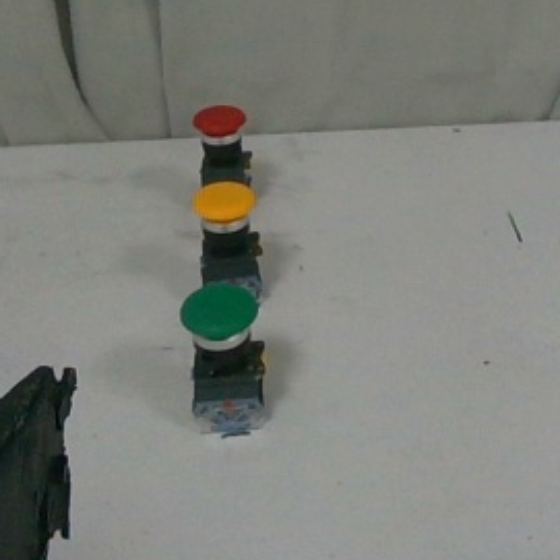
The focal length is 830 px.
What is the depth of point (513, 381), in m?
0.465
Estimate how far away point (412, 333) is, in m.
0.502
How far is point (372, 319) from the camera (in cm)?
51.4
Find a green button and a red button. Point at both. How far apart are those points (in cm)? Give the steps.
Green button: at (220, 310), depth ≈ 41.3 cm
Red button: at (215, 122), depth ≈ 58.5 cm
Difference across the image ≈ 11.0 cm
Depth difference = 58.5 - 41.3 = 17.2 cm
Distance = sqrt(difference across the image^2 + depth difference^2) = sqrt(11.0^2 + 17.2^2) = 20.4 cm
